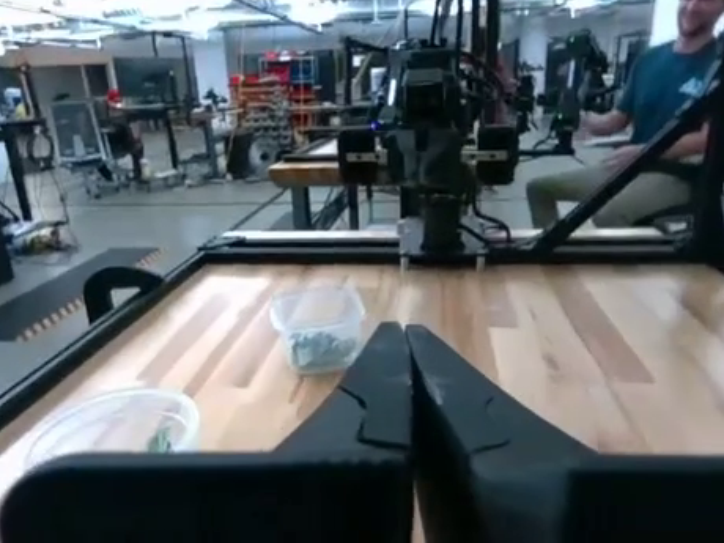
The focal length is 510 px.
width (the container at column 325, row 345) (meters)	0.07
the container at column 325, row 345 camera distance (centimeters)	47
